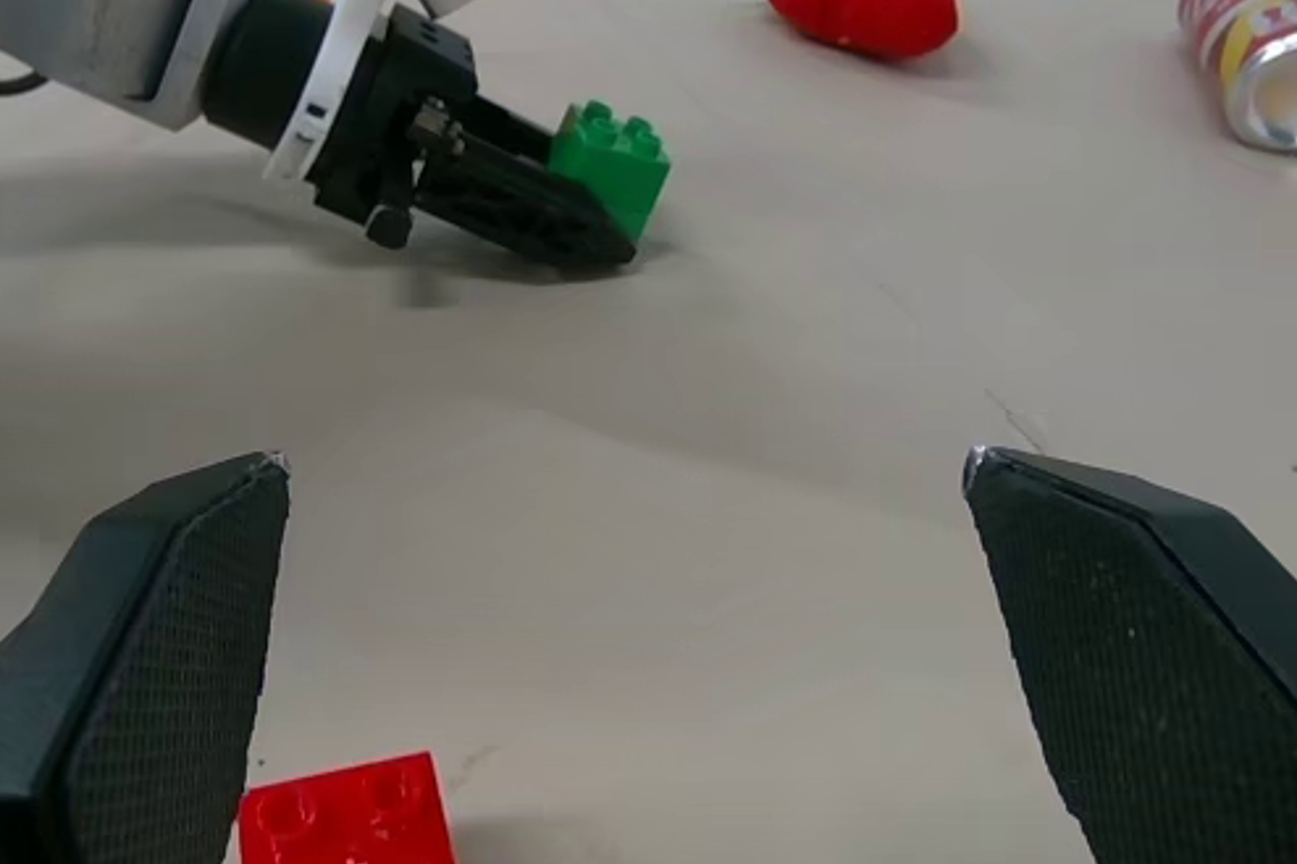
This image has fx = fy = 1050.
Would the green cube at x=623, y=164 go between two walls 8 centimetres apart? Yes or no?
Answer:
yes
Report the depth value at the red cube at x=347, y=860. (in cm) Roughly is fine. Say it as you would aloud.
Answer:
fifteen centimetres
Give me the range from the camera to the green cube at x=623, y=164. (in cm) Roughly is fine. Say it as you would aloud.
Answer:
thirty-two centimetres
